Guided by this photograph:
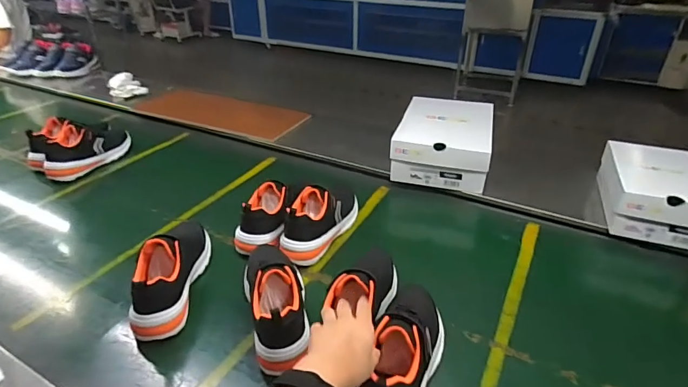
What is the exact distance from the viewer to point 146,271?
27.19 inches

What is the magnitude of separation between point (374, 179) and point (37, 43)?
1712 millimetres

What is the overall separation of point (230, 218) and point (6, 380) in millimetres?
470

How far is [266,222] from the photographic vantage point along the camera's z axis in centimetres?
80.4

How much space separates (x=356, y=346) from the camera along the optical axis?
1.510 ft

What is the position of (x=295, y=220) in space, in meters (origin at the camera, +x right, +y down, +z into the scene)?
(-0.090, 0.050, 0.766)

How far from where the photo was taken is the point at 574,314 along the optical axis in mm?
869

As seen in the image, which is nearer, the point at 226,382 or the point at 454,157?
the point at 226,382

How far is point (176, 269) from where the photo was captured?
0.675 m

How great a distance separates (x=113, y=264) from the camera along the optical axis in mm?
827

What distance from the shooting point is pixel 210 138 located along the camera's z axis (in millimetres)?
1294

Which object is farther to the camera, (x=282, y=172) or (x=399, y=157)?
(x=282, y=172)

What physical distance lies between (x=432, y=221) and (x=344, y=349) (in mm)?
724

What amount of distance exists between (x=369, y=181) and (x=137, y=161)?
0.682 m

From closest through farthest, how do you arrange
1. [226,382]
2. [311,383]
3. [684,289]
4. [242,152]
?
1. [311,383]
2. [226,382]
3. [684,289]
4. [242,152]

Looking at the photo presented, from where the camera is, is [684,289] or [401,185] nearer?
[684,289]

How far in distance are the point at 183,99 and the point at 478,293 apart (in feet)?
3.814

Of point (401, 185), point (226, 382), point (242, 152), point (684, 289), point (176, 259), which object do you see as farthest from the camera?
point (242, 152)

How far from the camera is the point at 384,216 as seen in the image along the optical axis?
1048mm

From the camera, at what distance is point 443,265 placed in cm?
111.9

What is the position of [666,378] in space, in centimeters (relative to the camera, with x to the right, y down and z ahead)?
(57.1, 32.8, 74.2)

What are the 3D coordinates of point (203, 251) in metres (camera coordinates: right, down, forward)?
(-0.268, 0.111, 0.796)

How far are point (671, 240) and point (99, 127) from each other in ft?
4.922
